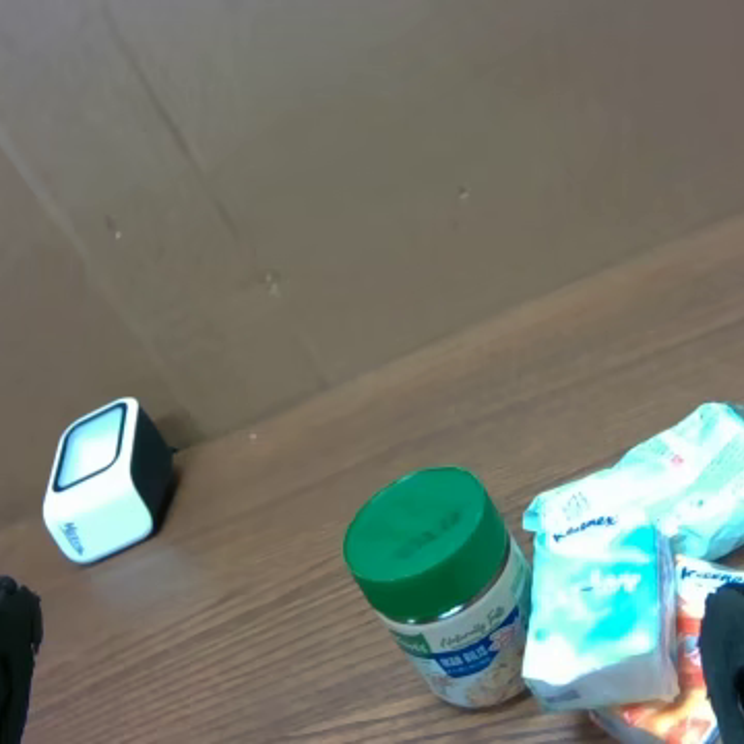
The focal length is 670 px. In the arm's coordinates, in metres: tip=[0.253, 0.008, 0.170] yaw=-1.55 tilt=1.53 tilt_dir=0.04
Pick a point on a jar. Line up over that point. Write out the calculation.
Jar: pixel (441, 585)
Going straight down, the gripper lands: below the image
Offset right in the image ≈ -0.032 m
Offset up in the image ≈ 0.120 m
Image right, in the arm's axes = (cos(yaw), sin(yaw)) = (cos(-1.55), sin(-1.55)) = (0.021, -1.000)
Image up, in the arm's axes = (-sin(yaw), cos(yaw)) = (1.000, 0.021)
Move = offset right × image right + offset up × image up = -0.032 × (0.021, -1.000) + 0.120 × (1.000, 0.021) = (0.119, 0.035) m
New position = tip + move = (0.253, 0.008) + (0.119, 0.035) = (0.372, 0.043) m
Distance to move = √(0.119² + 0.035²) = 0.124 m
Lined up already (within 0.02 m)? 0.124 ≥ 0.02, so no
